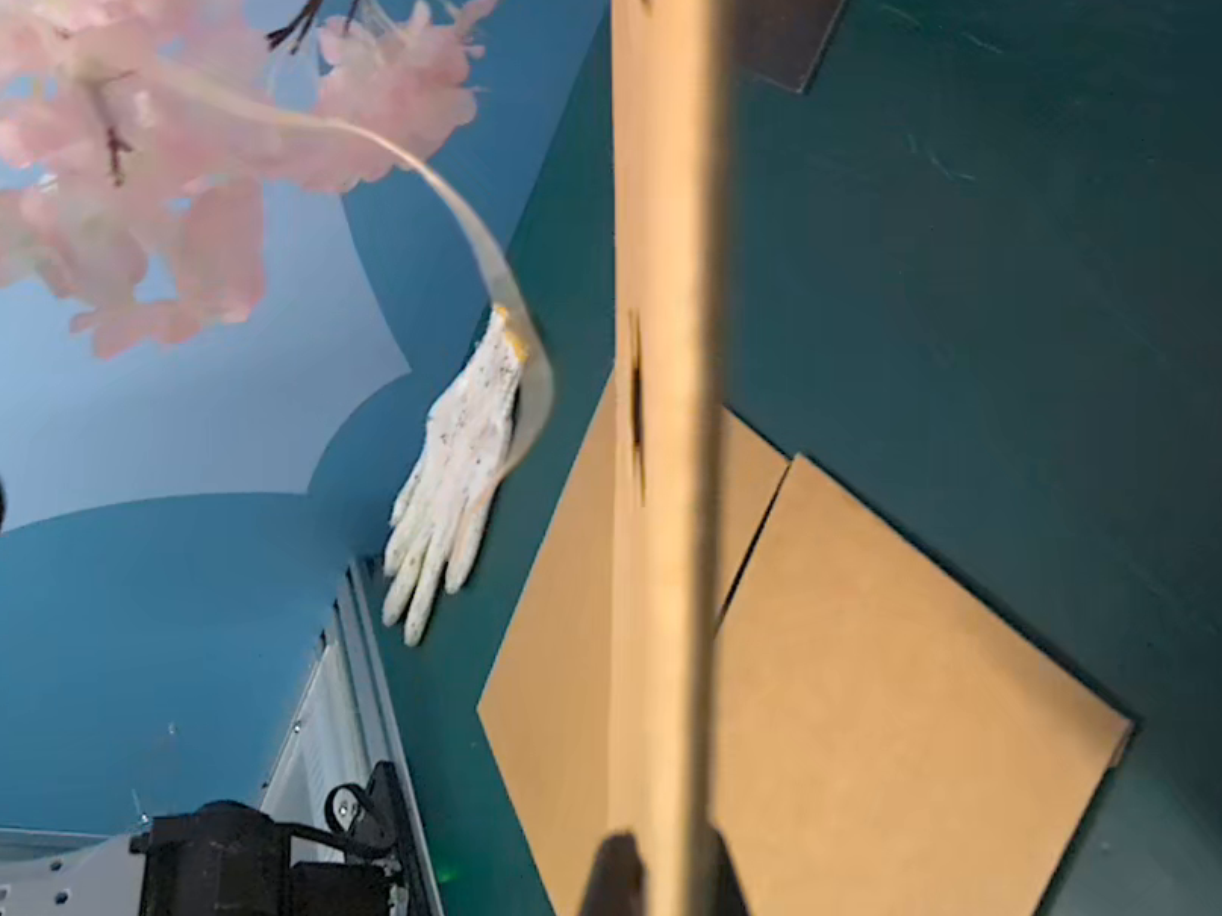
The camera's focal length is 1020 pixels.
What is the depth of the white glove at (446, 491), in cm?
72.1
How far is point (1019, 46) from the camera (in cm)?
39.7
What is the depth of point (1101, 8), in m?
0.368
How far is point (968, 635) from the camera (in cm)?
33.6
